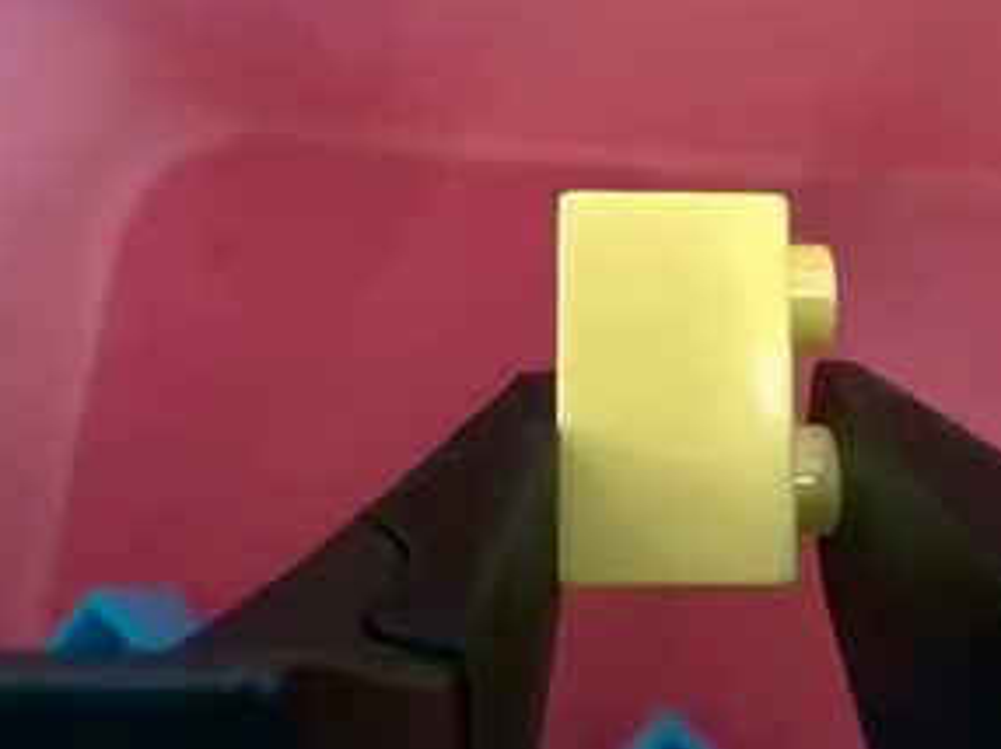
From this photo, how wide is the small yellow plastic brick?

approx. 19 millimeters

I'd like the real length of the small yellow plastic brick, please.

approx. 31 millimeters

